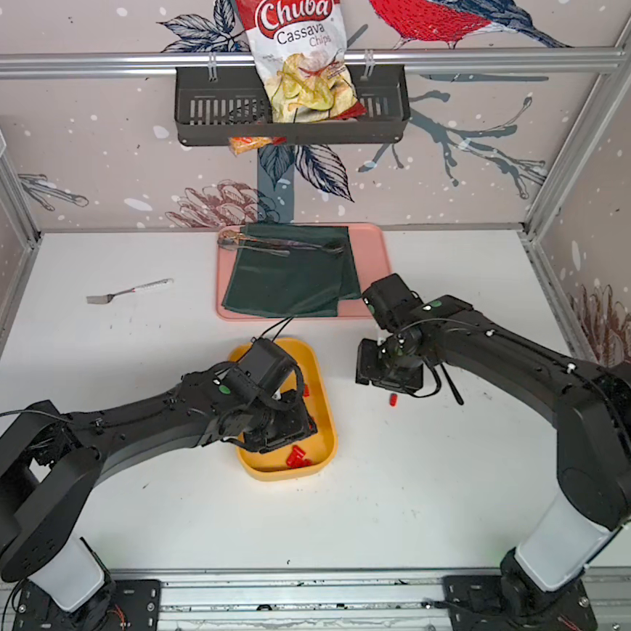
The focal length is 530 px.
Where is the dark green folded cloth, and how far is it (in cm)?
(279, 270), 115.3 cm
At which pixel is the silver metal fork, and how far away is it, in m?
(106, 298), 1.103 m
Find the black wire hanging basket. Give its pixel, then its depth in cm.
(213, 110), 108.1 cm
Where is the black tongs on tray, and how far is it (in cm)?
(229, 237), 121.3 cm
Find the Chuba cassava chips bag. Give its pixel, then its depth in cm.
(292, 15), 83.0 cm
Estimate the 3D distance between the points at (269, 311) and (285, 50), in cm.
49.3
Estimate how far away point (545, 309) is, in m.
1.097
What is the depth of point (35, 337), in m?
1.071
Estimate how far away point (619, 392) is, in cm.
51.1
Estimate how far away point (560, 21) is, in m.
0.914
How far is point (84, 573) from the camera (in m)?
0.607
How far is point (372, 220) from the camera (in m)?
1.253
